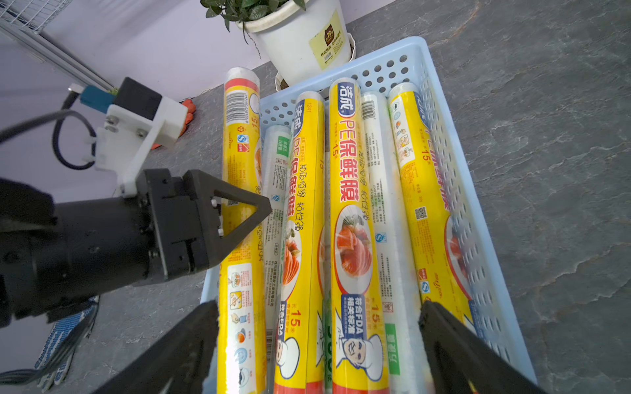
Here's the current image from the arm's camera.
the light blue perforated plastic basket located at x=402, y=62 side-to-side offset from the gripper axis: right: 9.9 centimetres
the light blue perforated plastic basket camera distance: 26.3 centimetres
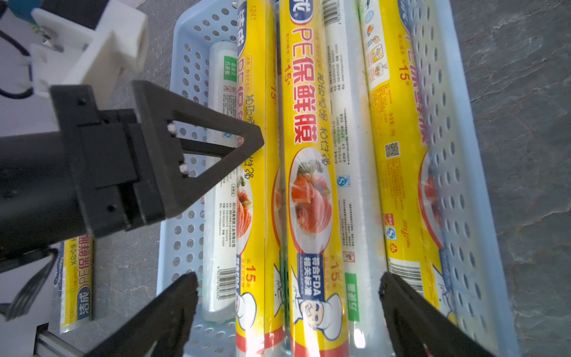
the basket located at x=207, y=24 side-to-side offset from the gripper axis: left: 9.8 centimetres
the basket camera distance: 24.1 centimetres
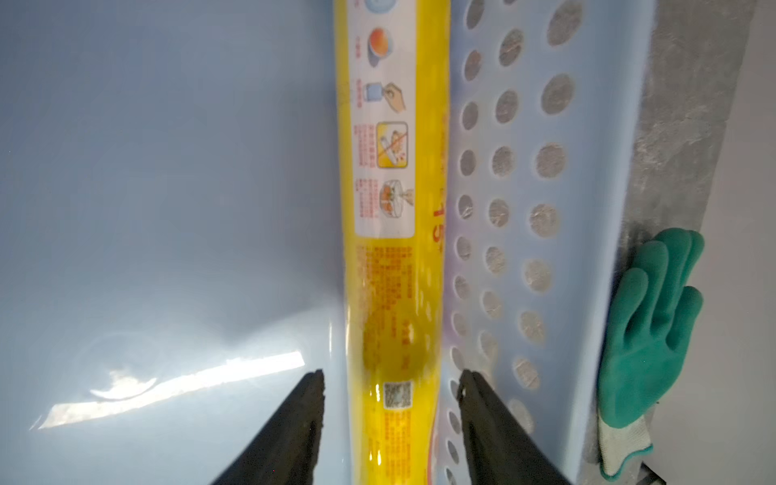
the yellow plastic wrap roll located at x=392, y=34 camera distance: 7.4 centimetres
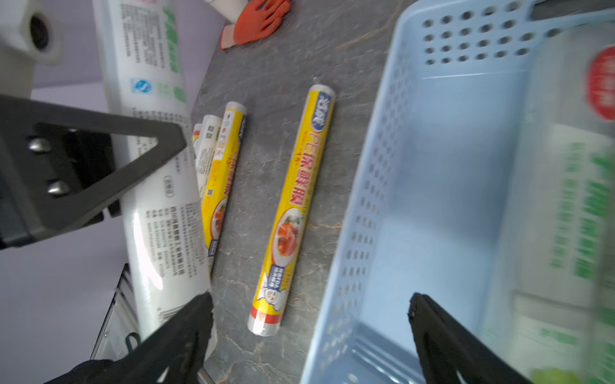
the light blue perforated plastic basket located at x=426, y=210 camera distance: 22.1 centimetres
